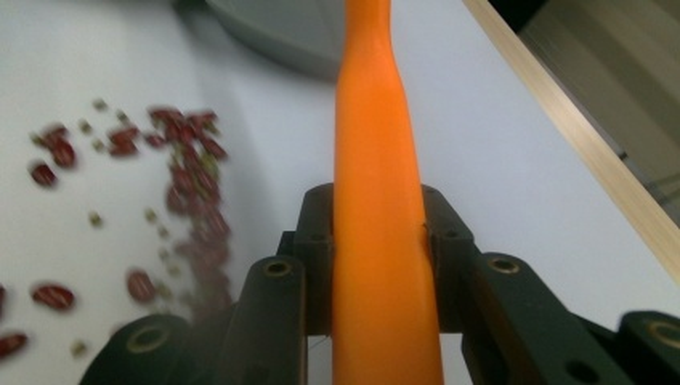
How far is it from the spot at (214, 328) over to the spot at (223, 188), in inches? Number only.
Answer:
4.9
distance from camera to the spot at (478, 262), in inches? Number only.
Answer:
2.8
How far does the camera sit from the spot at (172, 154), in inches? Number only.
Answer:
7.2
